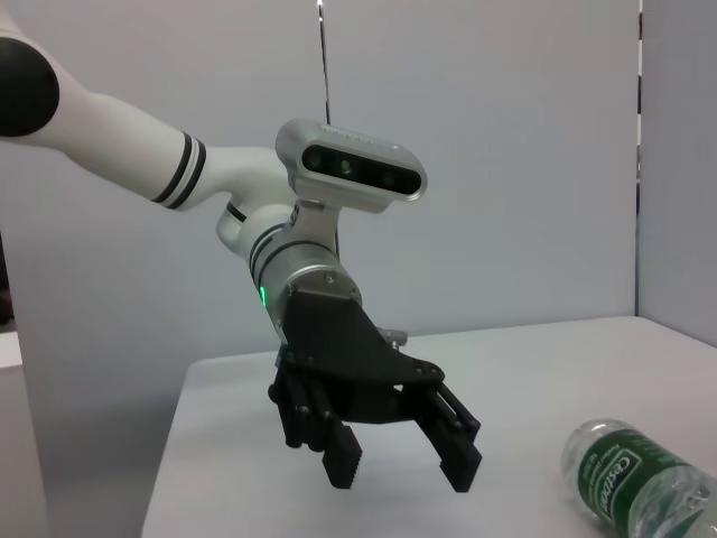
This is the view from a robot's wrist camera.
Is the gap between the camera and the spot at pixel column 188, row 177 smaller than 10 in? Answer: No.
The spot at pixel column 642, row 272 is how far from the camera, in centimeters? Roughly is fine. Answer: ~92 cm.
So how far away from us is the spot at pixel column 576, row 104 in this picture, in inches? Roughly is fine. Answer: ~34 in.
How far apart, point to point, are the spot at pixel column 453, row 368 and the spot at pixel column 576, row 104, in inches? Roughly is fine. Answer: ~15 in.
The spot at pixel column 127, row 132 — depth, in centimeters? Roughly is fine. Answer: ~48 cm.
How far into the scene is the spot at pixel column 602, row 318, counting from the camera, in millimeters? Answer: ~925 mm.
